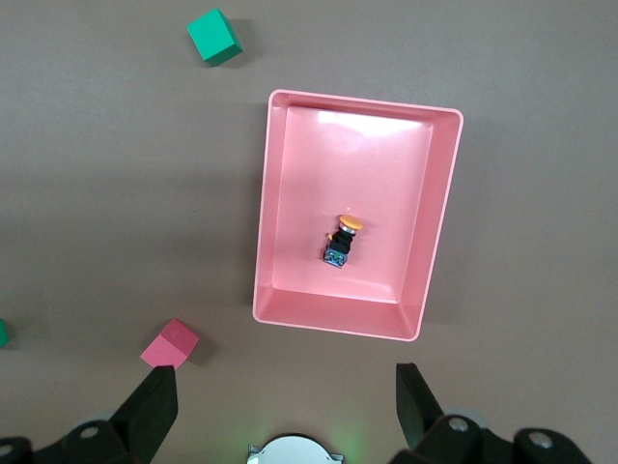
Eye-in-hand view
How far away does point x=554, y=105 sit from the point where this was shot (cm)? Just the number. 52.8
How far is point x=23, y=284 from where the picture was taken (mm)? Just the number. 666
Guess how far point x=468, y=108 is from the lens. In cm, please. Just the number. 53.8
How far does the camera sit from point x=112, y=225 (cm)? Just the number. 62.5
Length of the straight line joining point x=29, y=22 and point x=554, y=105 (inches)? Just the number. 30.4
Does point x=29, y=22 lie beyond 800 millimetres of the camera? No
